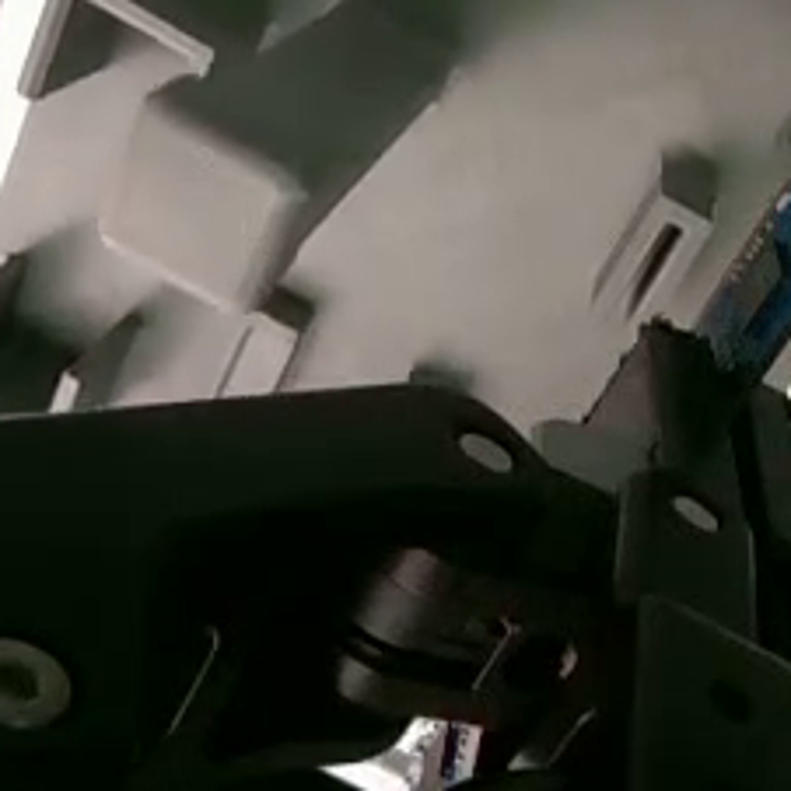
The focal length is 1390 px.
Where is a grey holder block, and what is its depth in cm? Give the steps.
Pixel: (243, 155)
Edge pixels: (197, 78), (339, 197)
Size in the image = sqrt((339 - 197)^2 + (197 - 78)^2) = 185 px
True size ≈ 2.9 cm
Depth = focal length * true size / size in the image = 1390 * 2.9 / 185 = 21.8 cm
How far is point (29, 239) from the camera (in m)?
0.370
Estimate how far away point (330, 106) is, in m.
0.259
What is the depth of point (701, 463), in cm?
13.9
